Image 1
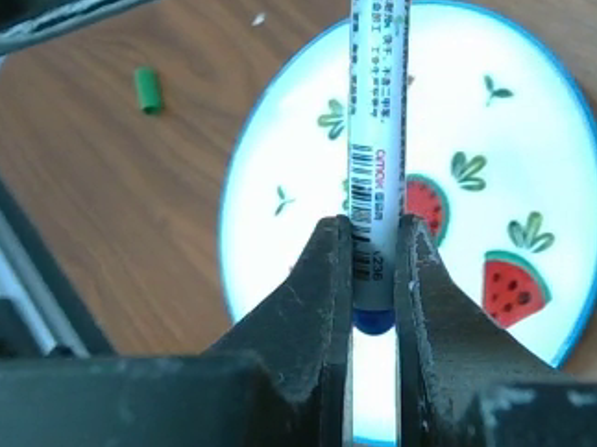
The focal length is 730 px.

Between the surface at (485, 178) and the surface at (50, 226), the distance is 33.2 centimeters.
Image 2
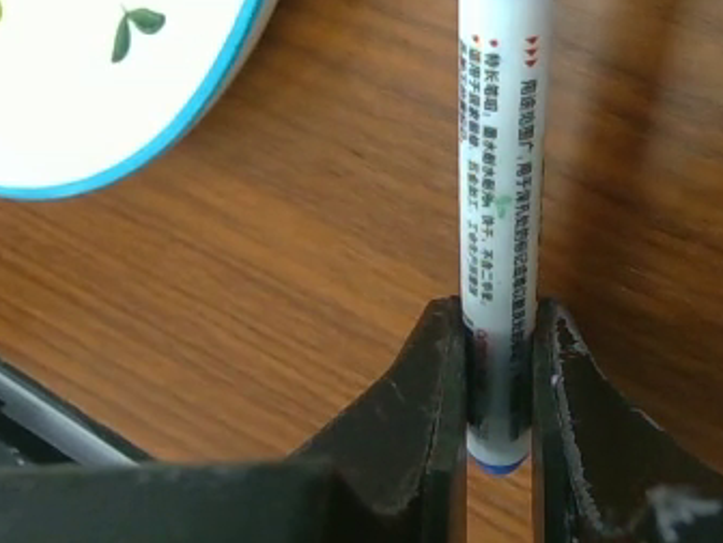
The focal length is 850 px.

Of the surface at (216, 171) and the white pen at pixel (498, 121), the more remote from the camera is the surface at (216, 171).
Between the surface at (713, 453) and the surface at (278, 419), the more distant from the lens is the surface at (278, 419).
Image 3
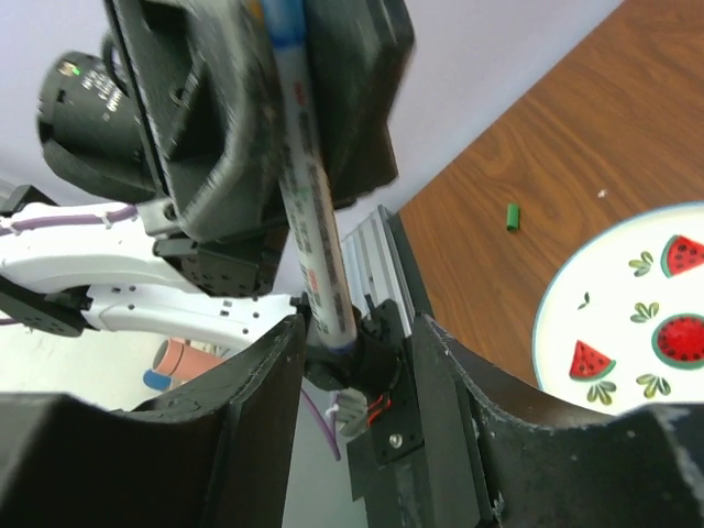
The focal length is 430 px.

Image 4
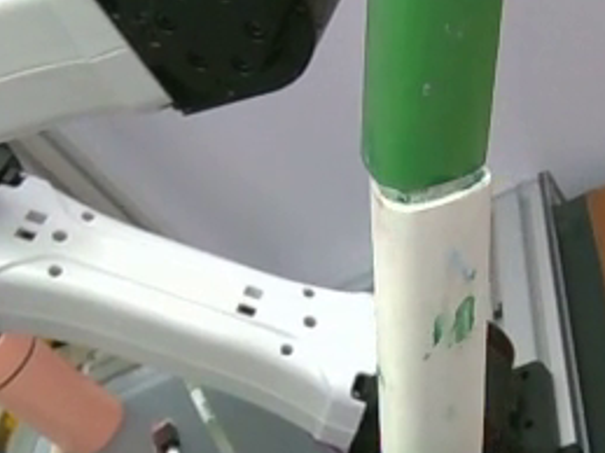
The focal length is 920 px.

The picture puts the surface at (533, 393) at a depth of 55.6 centimeters.
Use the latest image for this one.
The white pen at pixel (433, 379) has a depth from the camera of 9.8 centimeters.
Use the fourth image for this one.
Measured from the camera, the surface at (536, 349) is 59.0 centimeters away.
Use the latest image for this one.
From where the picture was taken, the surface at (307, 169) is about 73.5 centimeters away.
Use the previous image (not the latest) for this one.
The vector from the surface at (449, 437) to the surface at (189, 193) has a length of 9.0 centimeters.
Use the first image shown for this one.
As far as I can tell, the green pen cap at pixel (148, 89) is 47.3 centimeters from the camera.
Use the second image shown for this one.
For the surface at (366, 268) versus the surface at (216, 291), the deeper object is the surface at (216, 291).
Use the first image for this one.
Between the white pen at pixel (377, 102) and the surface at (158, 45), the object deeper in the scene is the surface at (158, 45).
